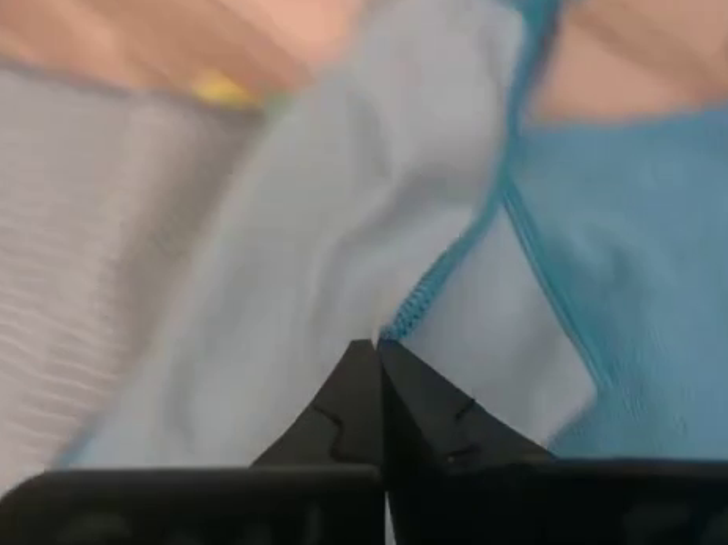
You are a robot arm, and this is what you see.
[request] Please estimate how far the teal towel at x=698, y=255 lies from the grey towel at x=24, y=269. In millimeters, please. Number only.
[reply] 270
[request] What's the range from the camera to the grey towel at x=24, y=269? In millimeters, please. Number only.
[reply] 206
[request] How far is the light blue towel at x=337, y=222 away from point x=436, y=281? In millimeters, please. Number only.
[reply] 42
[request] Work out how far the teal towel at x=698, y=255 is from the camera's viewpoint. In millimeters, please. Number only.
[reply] 201
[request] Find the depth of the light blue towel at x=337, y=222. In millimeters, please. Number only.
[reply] 183
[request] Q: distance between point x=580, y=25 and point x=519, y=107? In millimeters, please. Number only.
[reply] 39
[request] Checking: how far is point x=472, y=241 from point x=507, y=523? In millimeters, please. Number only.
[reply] 151
